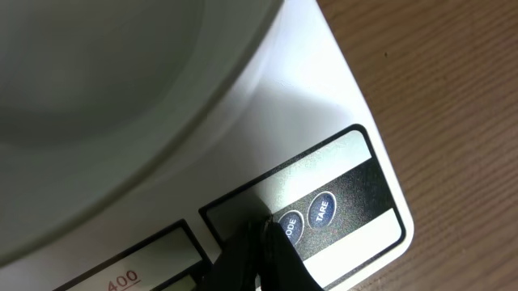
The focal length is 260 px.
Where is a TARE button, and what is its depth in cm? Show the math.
Location: (322, 207)
Edge pixels: (321, 192), (321, 227)
Apparent size = 227 - 192 = 35 px
Physical size ≈ 1.4 cm
Distance from the camera = focal length · physical size / apparent size = 260 · 1.4 / 35 = 10.4 cm
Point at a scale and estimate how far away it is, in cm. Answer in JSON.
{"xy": [295, 166], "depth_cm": 9.7}
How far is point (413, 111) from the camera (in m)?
0.126
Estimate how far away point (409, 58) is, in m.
0.126
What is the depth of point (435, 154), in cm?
12.8
